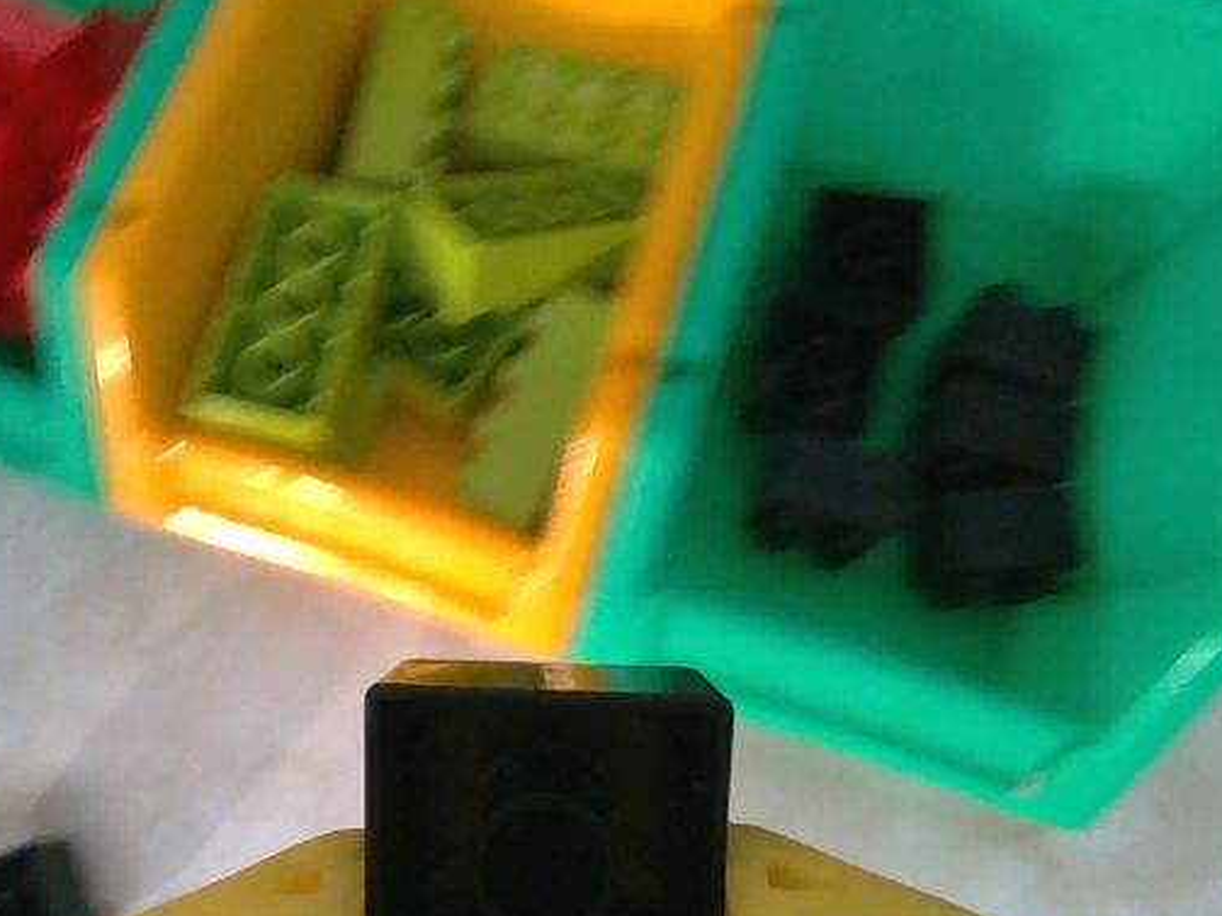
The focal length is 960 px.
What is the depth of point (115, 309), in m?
0.204
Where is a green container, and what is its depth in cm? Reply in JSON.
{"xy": [1087, 112], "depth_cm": 23.6}
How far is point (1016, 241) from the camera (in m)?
0.273
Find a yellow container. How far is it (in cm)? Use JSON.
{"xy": [671, 3], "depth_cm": 24.5}
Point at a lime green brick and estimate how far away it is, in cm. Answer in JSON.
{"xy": [406, 112], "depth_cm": 25.9}
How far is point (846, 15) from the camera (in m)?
0.232
